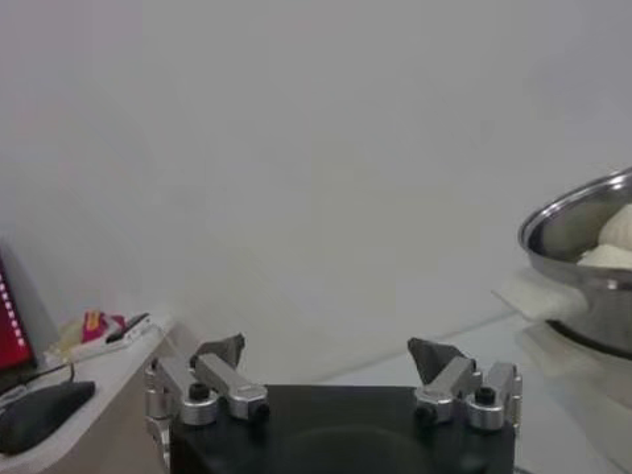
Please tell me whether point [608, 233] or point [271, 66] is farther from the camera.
Point [271, 66].
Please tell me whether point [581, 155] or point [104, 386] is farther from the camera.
Point [581, 155].
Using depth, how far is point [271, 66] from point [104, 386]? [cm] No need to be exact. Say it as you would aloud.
Fifty centimetres.
